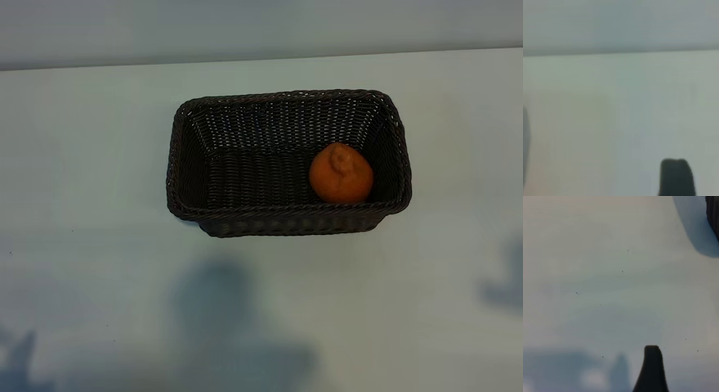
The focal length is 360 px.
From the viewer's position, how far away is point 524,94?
2.070 feet

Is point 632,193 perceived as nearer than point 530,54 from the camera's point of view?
Yes

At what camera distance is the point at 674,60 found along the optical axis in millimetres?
706

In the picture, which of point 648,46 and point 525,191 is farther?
point 648,46

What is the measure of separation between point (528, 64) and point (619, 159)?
28.9 cm

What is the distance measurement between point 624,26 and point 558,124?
223 mm

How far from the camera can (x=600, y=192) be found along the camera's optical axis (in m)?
0.489

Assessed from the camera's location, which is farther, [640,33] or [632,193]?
[640,33]

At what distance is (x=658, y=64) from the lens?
0.696 meters

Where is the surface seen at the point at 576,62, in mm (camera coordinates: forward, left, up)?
(699, 87, 69)

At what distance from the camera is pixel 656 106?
60.9 cm

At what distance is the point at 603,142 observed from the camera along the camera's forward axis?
1.811 feet

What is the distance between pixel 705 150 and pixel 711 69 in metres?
0.202

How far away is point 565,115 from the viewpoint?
1.951ft

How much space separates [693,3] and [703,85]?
15.2 centimetres

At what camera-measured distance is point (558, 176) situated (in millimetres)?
507

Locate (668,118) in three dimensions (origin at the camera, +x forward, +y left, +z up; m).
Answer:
(0.589, -0.078, -0.033)

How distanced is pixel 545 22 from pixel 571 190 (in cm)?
30.9

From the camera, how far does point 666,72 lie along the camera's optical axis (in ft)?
2.223

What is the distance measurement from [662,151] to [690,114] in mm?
95

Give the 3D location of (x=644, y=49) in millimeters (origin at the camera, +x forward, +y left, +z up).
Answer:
(708, -47, 98)
